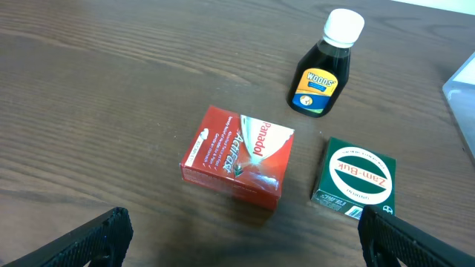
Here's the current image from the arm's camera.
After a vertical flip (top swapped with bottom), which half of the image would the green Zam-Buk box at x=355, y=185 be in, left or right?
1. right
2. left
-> 1.
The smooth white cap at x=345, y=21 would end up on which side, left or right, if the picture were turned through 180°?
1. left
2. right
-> 1.
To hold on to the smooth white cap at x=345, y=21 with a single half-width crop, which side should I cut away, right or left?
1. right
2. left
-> 2.
